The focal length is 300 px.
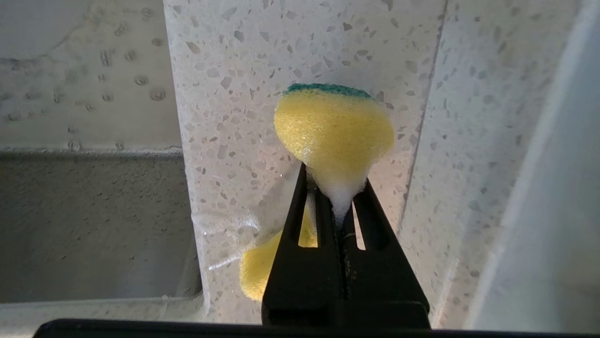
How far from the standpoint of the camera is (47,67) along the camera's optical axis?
10.69 inches

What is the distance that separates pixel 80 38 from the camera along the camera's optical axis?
265mm

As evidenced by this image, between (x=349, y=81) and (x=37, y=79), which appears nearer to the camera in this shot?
(x=349, y=81)

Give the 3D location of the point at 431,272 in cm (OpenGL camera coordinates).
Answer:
(5.2, -4.1, -11.9)

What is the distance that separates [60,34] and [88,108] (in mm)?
65

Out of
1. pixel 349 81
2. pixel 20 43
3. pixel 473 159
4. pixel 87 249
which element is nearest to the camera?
pixel 473 159

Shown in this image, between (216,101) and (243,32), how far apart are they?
2.7 centimetres

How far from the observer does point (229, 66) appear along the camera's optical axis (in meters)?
0.111

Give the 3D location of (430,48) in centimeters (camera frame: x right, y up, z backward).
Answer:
(4.9, 4.5, -11.3)

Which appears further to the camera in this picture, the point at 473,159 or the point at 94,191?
the point at 94,191

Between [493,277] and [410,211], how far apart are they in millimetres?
41

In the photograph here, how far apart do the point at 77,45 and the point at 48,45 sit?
0.024 metres

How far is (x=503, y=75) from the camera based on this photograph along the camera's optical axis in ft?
0.278

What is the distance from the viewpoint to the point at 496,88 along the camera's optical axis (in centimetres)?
8.7

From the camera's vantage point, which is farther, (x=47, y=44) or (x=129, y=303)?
(x=47, y=44)

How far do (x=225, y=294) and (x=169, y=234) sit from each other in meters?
0.093

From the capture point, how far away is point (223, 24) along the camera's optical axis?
0.345 ft

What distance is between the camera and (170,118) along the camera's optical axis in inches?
12.16

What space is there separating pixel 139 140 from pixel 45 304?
18.1 centimetres

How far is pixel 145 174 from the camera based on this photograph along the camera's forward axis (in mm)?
301

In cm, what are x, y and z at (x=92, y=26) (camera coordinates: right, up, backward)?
(-18.1, 12.5, -26.3)

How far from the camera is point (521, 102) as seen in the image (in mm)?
80

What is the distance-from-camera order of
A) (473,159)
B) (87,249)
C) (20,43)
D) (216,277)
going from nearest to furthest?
(473,159) → (216,277) → (87,249) → (20,43)
